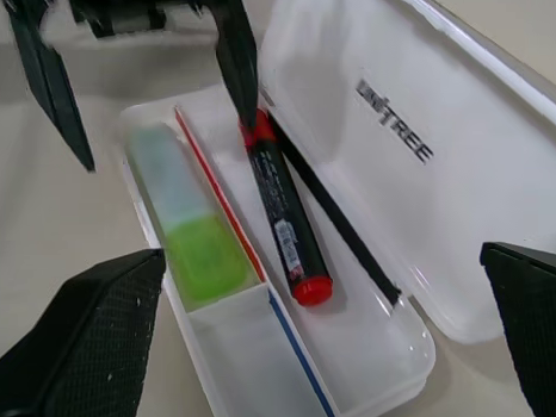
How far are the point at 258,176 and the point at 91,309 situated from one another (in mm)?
178

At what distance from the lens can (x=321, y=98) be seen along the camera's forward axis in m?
0.245

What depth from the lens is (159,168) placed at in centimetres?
25.8

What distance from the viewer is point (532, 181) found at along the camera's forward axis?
150 millimetres

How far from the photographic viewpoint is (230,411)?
183 mm

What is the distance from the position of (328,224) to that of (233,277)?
0.191 feet

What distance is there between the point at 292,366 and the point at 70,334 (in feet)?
0.473

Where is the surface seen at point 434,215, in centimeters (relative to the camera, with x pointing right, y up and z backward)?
(6.3, -0.3, -18.8)

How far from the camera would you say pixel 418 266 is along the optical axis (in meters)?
0.201

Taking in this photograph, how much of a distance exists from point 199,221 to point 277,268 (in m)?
0.044

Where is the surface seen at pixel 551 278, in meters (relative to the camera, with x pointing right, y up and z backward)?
(0.046, -0.012, -0.077)

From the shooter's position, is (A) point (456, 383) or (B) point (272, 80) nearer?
(A) point (456, 383)

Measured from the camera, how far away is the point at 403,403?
0.182 metres

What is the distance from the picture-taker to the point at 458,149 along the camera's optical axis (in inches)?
6.90

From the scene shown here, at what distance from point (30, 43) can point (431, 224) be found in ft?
0.592

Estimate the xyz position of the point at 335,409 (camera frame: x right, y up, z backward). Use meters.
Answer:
(0.022, -0.077, -0.177)

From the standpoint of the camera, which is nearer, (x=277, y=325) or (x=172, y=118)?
(x=277, y=325)

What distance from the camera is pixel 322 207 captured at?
0.241 m

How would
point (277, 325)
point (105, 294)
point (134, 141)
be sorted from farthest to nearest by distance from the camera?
point (134, 141) → point (277, 325) → point (105, 294)

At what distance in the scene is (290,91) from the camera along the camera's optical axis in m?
0.267

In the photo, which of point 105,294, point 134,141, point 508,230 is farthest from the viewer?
point 134,141

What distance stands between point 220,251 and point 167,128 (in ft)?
0.319

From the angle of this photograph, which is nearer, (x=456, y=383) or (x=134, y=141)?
(x=456, y=383)
